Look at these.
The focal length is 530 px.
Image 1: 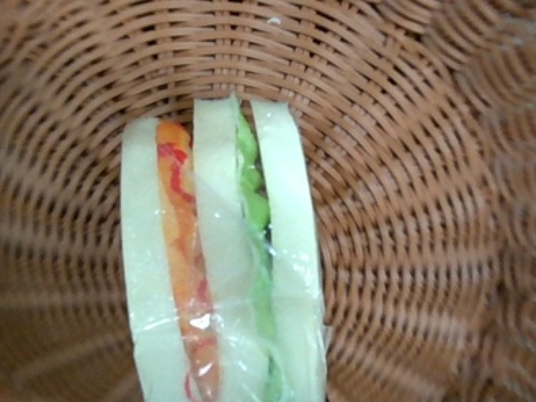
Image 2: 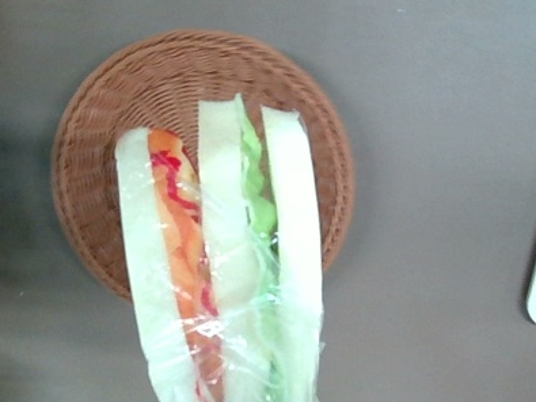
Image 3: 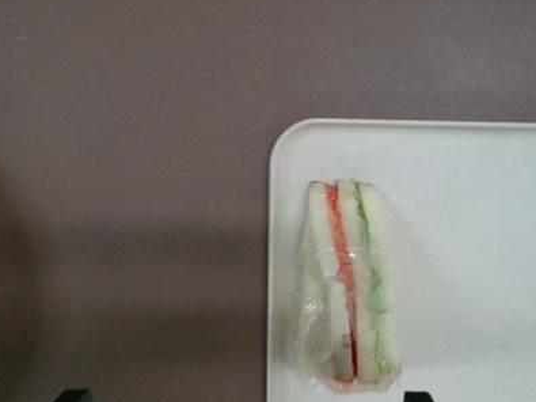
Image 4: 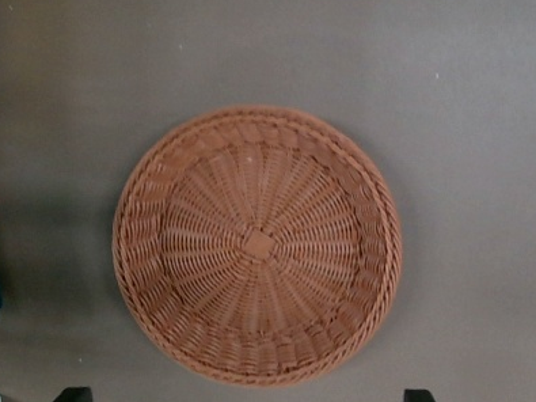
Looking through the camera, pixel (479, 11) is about 0.529 m away.
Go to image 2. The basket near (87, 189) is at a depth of 0.548 m.
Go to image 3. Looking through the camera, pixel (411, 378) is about 0.392 m away.
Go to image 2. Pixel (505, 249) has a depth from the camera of 0.576 m.
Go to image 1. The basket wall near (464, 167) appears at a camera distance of 0.193 m.
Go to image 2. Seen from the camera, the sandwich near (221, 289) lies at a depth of 0.120 m.
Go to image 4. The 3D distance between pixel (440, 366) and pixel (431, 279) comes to 0.106 m.
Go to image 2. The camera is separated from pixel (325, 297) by 0.600 m.
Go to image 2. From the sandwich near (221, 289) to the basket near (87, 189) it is 0.464 m.
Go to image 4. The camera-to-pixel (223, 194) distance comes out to 0.567 m.
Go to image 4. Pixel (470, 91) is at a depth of 0.541 m.
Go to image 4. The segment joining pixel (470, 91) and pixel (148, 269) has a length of 0.387 m.
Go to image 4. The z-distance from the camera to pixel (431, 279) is 0.574 m.
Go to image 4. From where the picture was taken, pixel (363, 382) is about 0.600 m away.
